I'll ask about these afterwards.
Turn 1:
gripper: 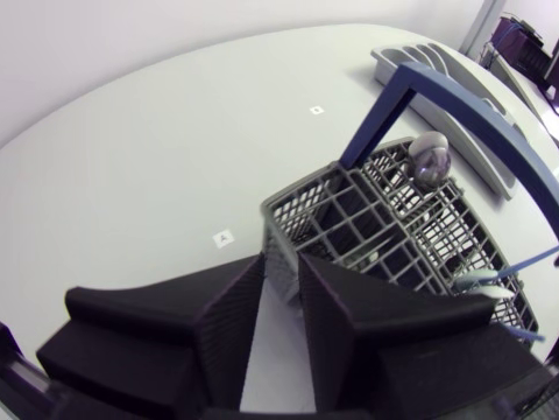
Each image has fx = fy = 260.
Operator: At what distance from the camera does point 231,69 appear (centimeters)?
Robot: 40.4
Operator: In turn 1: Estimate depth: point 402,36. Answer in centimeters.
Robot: 58.6
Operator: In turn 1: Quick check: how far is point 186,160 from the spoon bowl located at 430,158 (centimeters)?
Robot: 26.7
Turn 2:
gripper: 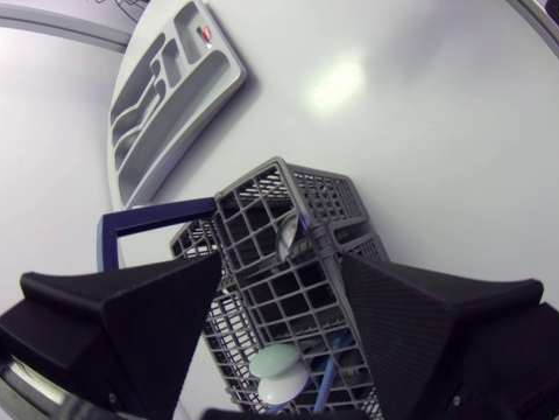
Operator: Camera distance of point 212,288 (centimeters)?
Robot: 9.5
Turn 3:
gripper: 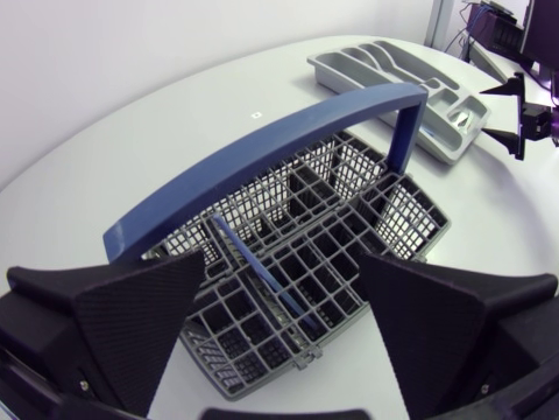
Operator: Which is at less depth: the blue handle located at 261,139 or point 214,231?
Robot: blue handle located at 261,139
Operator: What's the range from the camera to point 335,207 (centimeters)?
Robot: 20.4
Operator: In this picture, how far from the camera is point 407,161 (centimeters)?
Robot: 21.1
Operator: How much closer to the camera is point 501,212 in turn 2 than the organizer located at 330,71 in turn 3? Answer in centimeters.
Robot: 28.7
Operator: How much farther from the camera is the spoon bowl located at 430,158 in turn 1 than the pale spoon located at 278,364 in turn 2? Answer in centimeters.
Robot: 2.6
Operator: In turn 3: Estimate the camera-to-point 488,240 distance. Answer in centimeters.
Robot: 30.0
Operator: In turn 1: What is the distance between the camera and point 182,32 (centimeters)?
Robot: 39.1
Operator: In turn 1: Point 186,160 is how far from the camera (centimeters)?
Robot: 30.9
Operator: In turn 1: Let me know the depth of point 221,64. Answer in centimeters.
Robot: 40.9
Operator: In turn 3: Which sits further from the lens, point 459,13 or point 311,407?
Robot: point 459,13
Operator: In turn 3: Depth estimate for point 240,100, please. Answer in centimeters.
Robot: 49.4
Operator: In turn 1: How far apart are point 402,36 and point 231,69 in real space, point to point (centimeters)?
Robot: 54.4
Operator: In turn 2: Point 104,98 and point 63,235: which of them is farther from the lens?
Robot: point 104,98
